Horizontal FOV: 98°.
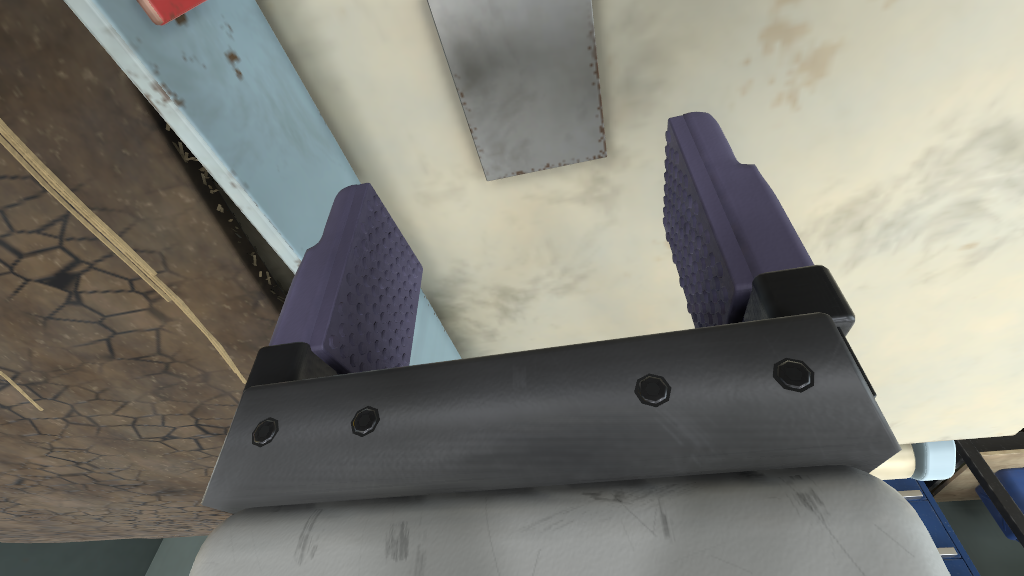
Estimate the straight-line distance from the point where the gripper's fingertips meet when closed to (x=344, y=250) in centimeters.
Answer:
5.1

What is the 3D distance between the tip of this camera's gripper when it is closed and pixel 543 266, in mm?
147

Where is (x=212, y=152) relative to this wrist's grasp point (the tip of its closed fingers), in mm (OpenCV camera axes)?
(-99, -19, 13)

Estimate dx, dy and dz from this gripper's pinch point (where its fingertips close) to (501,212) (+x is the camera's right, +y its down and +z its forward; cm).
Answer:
(-1.0, -1.7, 11.7)

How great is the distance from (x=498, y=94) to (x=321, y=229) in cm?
9.5

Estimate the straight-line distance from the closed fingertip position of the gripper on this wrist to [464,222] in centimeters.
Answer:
12.6

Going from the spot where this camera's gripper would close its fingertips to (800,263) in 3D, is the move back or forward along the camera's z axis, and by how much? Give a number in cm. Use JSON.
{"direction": "back", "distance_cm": 5.4}

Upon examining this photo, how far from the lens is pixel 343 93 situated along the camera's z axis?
20.0 centimetres

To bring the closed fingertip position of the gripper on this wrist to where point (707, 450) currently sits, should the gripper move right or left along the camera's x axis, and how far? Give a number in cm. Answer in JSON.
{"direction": "right", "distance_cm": 2.0}

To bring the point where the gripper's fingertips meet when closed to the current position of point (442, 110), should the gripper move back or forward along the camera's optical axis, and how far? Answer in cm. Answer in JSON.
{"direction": "forward", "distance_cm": 7.6}

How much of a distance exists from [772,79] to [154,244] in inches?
11.12

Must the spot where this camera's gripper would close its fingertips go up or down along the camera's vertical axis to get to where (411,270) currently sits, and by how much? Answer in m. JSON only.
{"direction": "down", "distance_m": 0.019}

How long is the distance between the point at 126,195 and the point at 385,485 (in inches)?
8.06

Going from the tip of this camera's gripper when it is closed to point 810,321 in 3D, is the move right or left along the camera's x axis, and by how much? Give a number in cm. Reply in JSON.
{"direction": "right", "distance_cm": 3.7}

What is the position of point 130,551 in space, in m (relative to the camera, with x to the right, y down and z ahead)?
(-2.424, 1.674, 2.846)

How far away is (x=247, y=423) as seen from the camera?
7.4cm

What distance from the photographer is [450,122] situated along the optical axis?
209 mm

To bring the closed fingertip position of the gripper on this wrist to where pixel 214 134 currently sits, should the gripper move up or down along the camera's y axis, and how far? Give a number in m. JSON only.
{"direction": "up", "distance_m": 0.025}

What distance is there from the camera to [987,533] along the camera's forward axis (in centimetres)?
203.3

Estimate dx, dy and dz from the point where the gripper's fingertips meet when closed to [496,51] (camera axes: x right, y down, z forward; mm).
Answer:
(-10, -71, 51)
